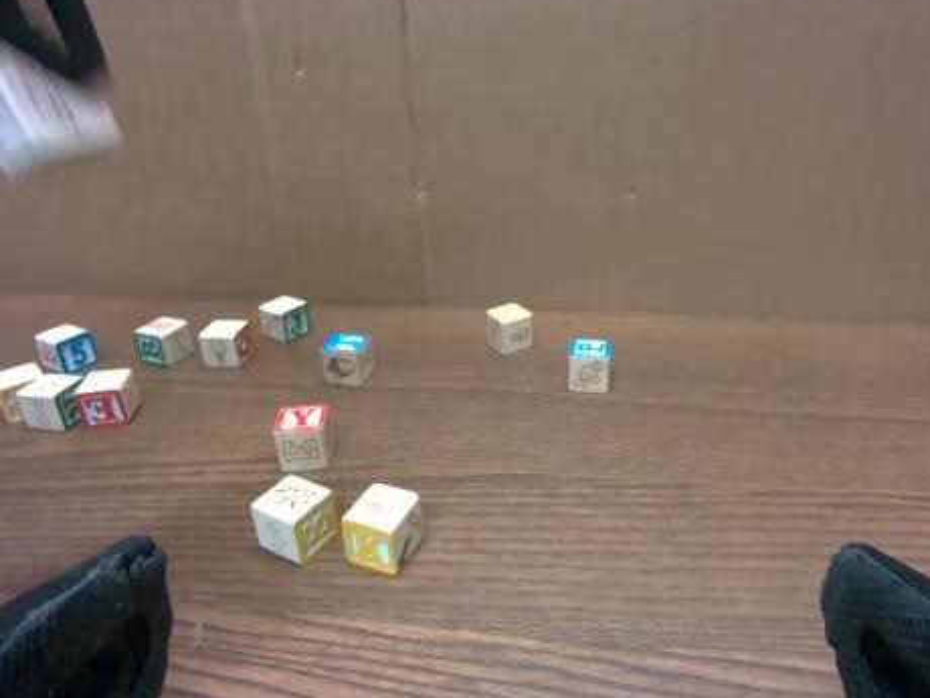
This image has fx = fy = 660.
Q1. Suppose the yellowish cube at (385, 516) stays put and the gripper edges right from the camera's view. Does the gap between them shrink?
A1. no

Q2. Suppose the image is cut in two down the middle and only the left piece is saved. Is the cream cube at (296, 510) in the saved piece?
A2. yes

